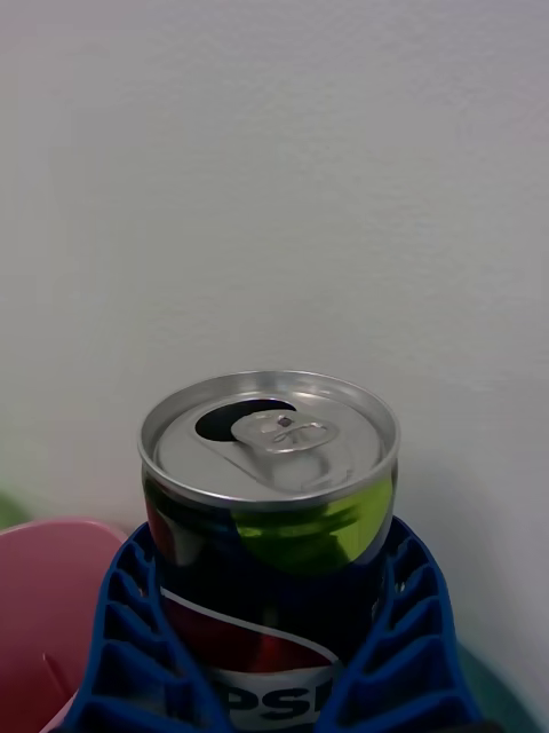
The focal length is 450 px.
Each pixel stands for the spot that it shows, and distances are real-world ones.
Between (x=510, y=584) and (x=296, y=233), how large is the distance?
16.3cm

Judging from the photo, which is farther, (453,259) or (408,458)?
(408,458)

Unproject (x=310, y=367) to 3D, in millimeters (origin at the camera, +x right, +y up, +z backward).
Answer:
(16, 1, -182)

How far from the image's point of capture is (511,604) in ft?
0.602

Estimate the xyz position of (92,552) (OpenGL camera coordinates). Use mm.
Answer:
(-110, -113, -276)

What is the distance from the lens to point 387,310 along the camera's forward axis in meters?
0.160

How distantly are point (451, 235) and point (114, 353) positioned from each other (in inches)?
6.59

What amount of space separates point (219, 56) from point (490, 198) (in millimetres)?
102

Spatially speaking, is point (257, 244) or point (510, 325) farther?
point (257, 244)

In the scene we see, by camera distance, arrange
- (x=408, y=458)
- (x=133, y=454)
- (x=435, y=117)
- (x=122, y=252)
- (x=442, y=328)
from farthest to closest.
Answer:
(x=133, y=454), (x=122, y=252), (x=408, y=458), (x=442, y=328), (x=435, y=117)

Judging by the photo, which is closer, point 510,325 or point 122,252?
point 510,325

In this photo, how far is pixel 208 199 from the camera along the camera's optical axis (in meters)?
0.174

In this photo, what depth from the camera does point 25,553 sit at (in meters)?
0.285

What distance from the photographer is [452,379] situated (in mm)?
159

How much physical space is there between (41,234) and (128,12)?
10.7 cm

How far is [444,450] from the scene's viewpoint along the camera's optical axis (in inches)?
6.70

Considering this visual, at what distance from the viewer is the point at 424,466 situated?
0.177 m

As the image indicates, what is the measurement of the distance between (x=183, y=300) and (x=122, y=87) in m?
0.086

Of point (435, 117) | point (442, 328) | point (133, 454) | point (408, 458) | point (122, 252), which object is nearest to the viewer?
point (435, 117)

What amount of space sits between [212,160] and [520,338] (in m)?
0.125

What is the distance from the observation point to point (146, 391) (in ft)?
0.759

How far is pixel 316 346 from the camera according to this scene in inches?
7.00

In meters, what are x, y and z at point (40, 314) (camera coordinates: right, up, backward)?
(-0.126, 0.031, -0.247)
